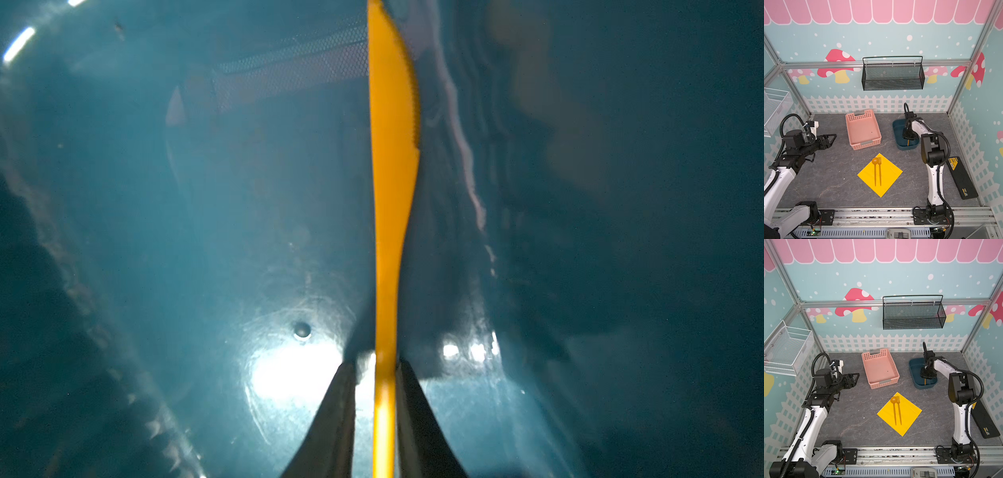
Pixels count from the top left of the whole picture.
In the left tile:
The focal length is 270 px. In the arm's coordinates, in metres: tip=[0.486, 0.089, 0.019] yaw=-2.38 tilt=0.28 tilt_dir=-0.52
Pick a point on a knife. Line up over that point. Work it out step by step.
Knife: pixel (393, 165)
Going straight down, the gripper lands at: (372, 381)
Error right in the image ~ 0.007 m
Error up in the image ~ 0.069 m
Image right, in the arm's axes = (cos(yaw), sin(yaw)) = (cos(-2.38), sin(-2.38)) = (-0.724, -0.690)
Image up, in the arm's axes = (-sin(yaw), cos(yaw)) = (0.690, -0.724)
Move = error right * image right + error up * image up = 0.007 * (-0.724, -0.690) + 0.069 * (0.690, -0.724) = (0.043, -0.055) m
Goal = tip + move = (0.486, 0.089) + (0.043, -0.055) = (0.529, 0.034) m
Distance to move = sqrt(0.043**2 + (-0.055)**2) = 0.070 m
Already lined up (within 0.02 m)? 0.070 >= 0.02, so no
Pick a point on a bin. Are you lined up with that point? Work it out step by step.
Bin: pixel (165, 248)
Going straight down, the gripper lands at: (372, 381)
Error right in the image ~ -0.069 m
Error up in the image ~ 0.045 m
Image right, in the arm's axes = (cos(yaw), sin(yaw)) = (cos(-2.38), sin(-2.38)) = (-0.724, -0.690)
Image up, in the arm's axes = (-sin(yaw), cos(yaw)) = (0.690, -0.724)
Move = error right * image right + error up * image up = -0.069 * (-0.724, -0.690) + 0.045 * (0.690, -0.724) = (0.081, 0.015) m
Goal = tip + move = (0.486, 0.089) + (0.081, 0.015) = (0.567, 0.104) m
Distance to move = sqrt(0.081**2 + 0.015**2) = 0.082 m
Lined up (within 0.02 m)? 0.082 >= 0.02, so no
